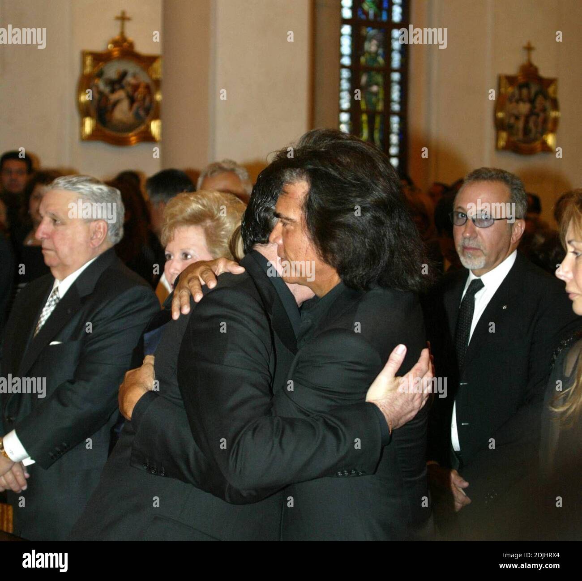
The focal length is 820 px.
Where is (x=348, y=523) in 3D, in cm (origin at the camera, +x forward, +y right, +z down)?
(225, 16, 64)

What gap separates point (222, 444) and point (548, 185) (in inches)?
471

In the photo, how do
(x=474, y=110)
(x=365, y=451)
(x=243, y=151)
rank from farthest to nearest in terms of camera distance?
(x=474, y=110) → (x=243, y=151) → (x=365, y=451)

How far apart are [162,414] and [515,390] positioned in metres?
1.97

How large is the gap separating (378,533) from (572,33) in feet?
42.0

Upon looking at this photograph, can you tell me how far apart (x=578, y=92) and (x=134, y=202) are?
9810 mm

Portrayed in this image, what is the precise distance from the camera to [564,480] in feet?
8.10

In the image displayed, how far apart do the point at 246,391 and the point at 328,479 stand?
0.36 metres

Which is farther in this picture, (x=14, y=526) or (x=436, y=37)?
(x=436, y=37)

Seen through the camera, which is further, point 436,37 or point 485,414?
point 436,37

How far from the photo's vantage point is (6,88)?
9609 mm

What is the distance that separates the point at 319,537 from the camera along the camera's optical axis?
2.27 meters

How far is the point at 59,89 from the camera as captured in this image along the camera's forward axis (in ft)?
32.6

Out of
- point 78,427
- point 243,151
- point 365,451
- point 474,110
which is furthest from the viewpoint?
point 474,110

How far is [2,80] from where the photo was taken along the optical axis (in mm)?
9570

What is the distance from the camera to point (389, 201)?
2.38 metres

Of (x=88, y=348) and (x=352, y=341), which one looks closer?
(x=352, y=341)

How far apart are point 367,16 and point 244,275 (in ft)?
38.8

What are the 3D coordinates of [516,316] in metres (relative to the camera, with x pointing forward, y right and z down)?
(3.80, 1.05, 0.12)

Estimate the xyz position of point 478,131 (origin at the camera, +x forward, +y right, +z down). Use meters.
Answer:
(12.66, 2.89, -2.45)

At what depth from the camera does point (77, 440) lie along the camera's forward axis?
354 centimetres

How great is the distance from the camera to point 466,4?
12539 mm

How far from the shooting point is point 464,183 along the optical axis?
432 cm
